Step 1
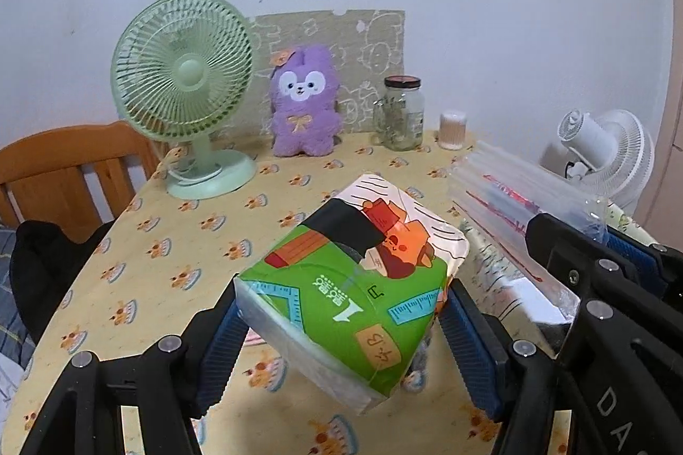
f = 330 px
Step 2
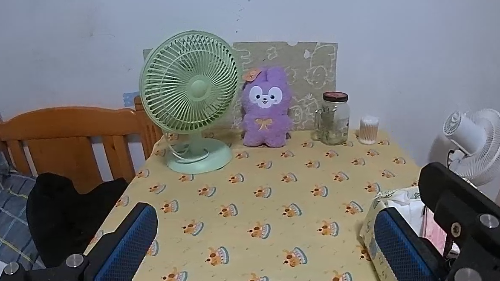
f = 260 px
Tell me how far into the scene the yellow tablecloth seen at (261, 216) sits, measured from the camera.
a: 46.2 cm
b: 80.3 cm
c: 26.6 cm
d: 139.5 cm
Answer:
a
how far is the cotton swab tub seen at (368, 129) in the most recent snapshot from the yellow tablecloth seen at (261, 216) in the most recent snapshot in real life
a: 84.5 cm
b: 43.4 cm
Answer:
b
